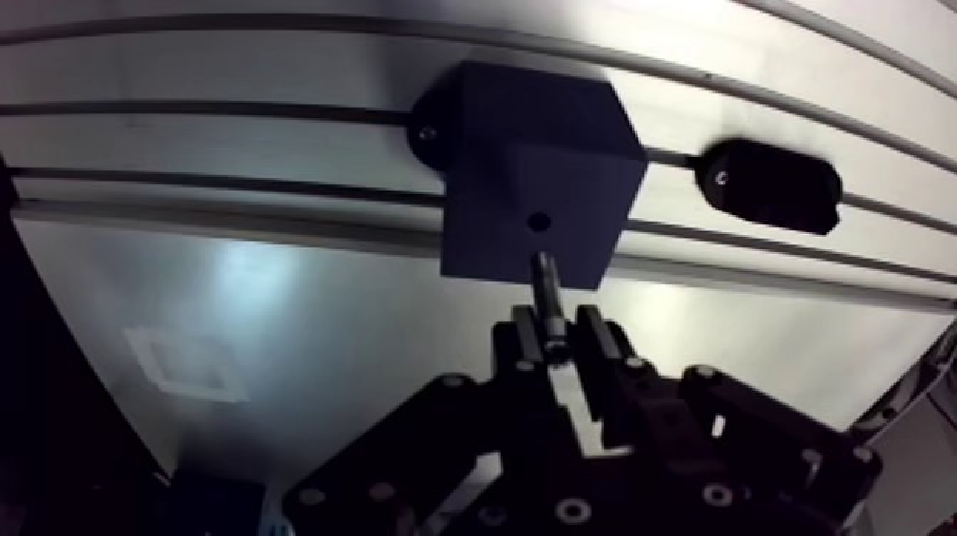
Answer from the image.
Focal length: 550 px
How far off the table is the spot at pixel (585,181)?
Roughly 67 mm.
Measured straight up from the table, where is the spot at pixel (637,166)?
Roughly 66 mm.
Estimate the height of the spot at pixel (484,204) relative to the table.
Roughly 67 mm.
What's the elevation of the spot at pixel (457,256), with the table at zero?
Roughly 67 mm.
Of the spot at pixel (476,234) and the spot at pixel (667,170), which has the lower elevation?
The spot at pixel (667,170).
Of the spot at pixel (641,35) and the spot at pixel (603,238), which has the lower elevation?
The spot at pixel (641,35).
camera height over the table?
Roughly 246 mm.
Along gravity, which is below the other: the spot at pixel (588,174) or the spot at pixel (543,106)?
The spot at pixel (543,106).
